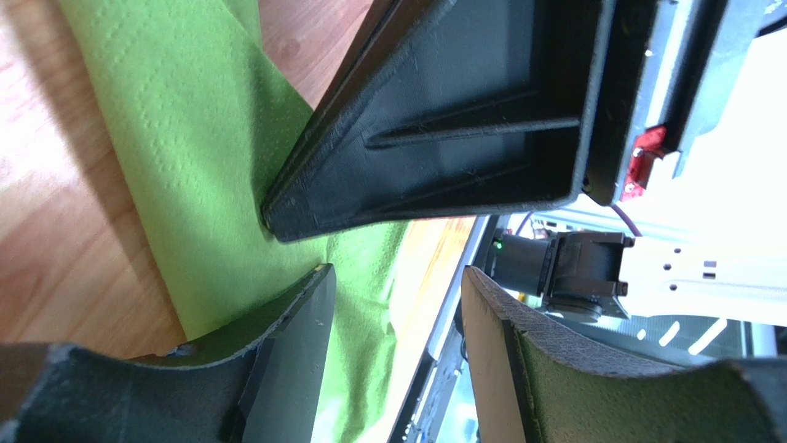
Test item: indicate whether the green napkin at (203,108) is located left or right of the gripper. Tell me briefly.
Left, no doubt.
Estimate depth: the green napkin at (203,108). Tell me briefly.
0.087 m from the camera.
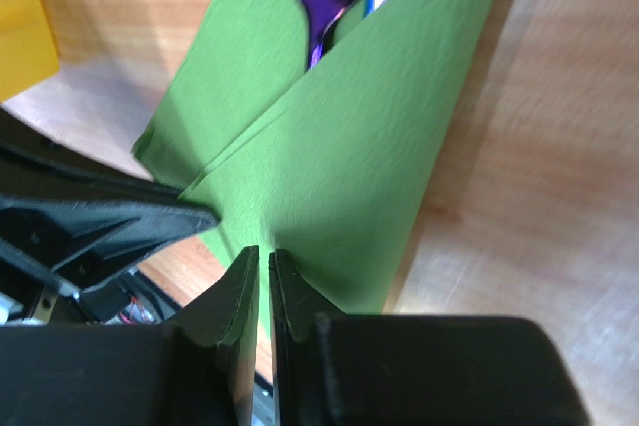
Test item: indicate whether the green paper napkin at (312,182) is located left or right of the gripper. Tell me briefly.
Right, no doubt.
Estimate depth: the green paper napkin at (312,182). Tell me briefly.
0.120 m from the camera.
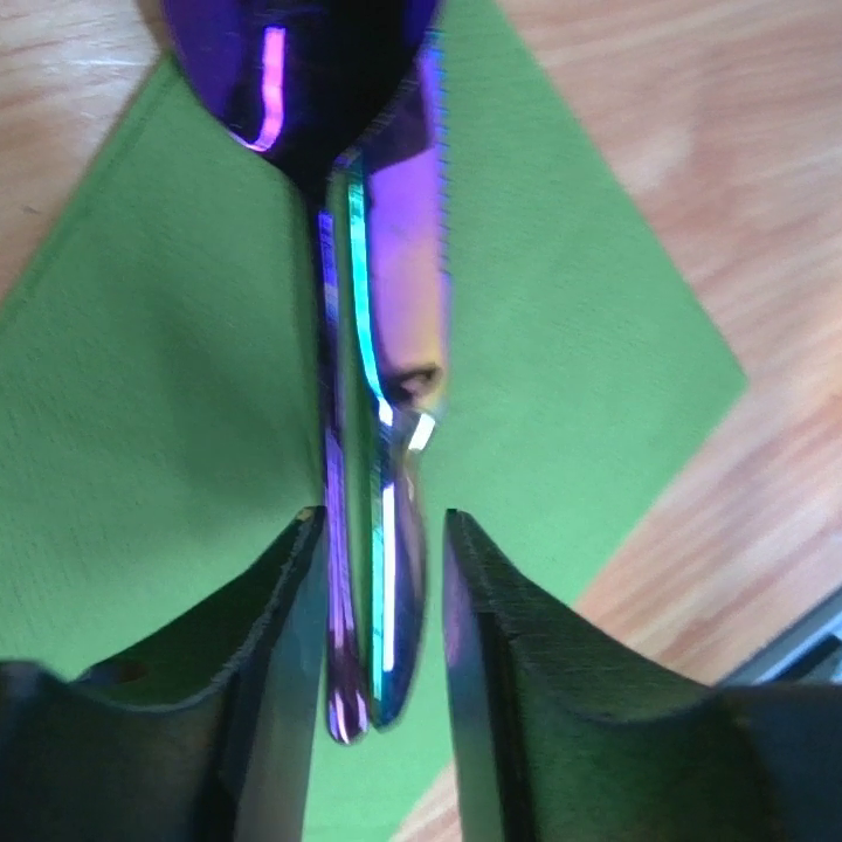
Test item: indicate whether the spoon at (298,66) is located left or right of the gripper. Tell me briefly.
Left, no doubt.
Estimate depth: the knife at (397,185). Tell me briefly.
0.126 m from the camera.
